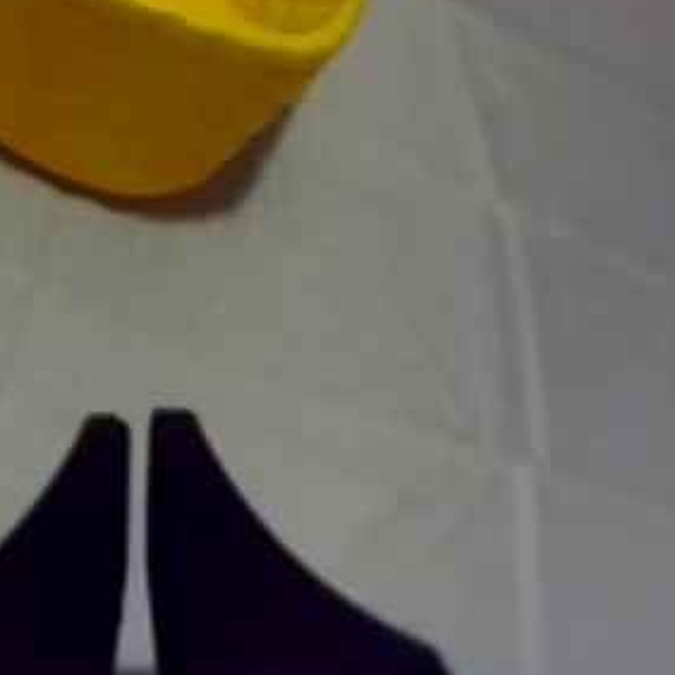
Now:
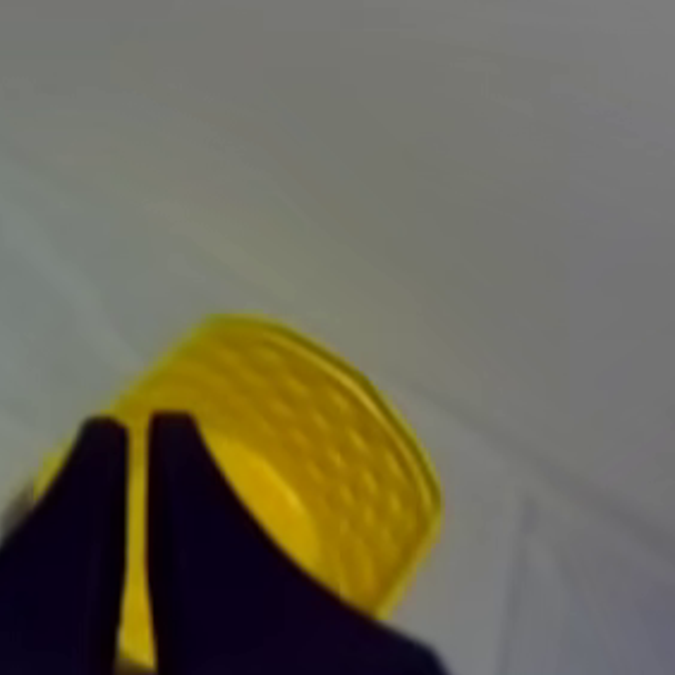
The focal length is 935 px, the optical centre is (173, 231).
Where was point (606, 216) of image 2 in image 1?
out of view
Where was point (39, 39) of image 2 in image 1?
out of view
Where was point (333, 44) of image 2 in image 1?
out of view
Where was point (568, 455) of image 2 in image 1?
out of view
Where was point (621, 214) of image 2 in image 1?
out of view
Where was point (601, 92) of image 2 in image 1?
out of view
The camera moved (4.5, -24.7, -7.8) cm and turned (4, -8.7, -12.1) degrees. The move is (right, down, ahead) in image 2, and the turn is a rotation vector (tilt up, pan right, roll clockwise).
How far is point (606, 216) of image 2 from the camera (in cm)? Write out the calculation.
Same point in image 1: out of view, so can't triangulate
Depth ≈ 52.5 cm
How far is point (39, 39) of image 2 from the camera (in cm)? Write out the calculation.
Same point in image 1: out of view, so can't triangulate
Depth ≈ 61.2 cm
